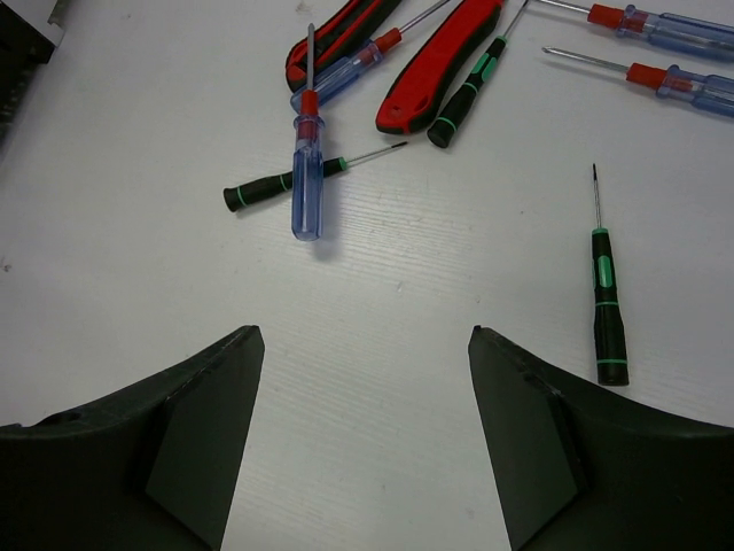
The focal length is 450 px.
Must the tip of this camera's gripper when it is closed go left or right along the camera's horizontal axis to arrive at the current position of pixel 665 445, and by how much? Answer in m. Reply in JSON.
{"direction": "right", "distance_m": 0.034}

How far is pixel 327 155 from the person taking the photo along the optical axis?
1.165ft

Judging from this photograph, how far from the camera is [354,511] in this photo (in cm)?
28.3

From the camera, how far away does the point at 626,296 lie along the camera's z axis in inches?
10.95

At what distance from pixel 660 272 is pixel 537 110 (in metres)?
0.138

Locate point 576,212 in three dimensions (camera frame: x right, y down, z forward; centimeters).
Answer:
(14.2, -4.0, 29.8)

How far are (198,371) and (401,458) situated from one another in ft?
0.707

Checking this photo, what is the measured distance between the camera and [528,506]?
9.4 centimetres

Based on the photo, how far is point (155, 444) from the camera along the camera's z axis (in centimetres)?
7.7

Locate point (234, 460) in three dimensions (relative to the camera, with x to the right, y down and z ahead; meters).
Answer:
(-0.035, 0.050, 0.121)

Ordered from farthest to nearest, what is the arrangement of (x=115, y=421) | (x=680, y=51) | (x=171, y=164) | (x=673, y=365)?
(x=171, y=164) > (x=680, y=51) > (x=673, y=365) > (x=115, y=421)

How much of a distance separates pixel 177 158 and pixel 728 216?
40.9cm

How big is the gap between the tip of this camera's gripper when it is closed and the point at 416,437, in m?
0.164

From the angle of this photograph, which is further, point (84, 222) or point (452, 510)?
point (84, 222)

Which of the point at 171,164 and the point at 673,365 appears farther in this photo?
the point at 171,164

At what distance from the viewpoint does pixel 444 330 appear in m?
0.300

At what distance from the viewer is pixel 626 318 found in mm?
275

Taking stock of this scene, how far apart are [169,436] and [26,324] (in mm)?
392

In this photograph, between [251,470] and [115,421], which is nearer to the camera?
[115,421]

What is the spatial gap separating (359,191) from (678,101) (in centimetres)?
22.5

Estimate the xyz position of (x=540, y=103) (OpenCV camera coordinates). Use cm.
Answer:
(12.8, -12.3, 32.4)

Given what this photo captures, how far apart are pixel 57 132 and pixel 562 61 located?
455 mm

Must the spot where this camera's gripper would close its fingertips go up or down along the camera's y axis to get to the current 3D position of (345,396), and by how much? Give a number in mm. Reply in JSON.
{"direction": "down", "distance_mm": 62}

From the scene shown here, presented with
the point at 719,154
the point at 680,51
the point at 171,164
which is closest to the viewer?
the point at 719,154

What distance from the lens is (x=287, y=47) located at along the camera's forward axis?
15.45 inches

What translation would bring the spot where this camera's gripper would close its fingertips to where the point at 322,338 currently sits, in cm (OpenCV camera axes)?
(-2.8, 2.4, 16.9)

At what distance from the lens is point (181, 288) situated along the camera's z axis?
1.164 ft
